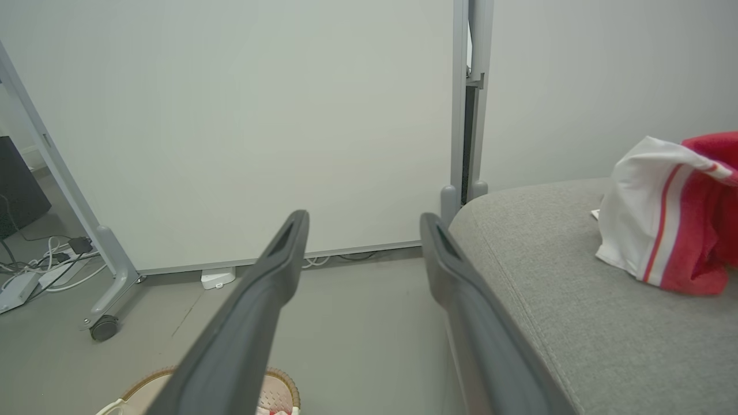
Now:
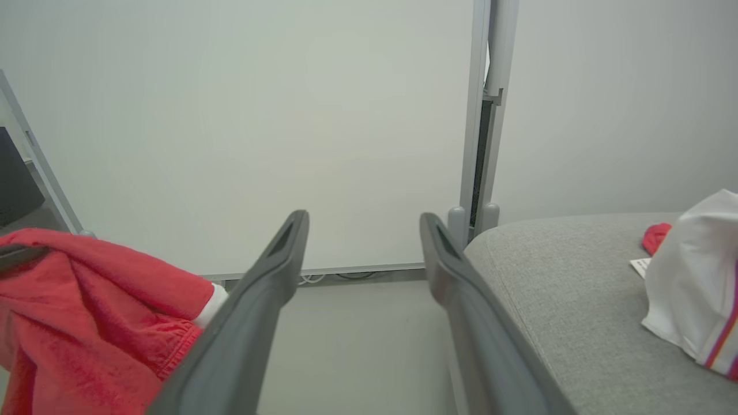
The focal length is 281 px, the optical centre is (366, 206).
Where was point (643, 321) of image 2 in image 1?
[597, 254]
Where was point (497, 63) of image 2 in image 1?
[478, 49]
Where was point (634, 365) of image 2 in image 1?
[587, 285]
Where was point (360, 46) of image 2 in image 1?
[351, 40]
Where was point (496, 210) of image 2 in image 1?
[484, 186]
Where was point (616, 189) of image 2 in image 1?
[595, 162]
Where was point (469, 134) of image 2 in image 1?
[456, 117]
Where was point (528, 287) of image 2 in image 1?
[505, 238]
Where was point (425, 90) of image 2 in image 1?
[413, 78]
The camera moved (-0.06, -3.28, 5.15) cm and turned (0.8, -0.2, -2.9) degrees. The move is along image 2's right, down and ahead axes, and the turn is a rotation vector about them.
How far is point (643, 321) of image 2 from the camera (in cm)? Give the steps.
Match in image 1: (597, 254)
Lens distortion: too large to triangulate
Depth by eye ≈ 21.8 cm
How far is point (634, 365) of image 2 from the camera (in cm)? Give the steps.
Match in image 1: (587, 285)
Lens distortion: too large to triangulate
Depth by eye ≈ 19.7 cm
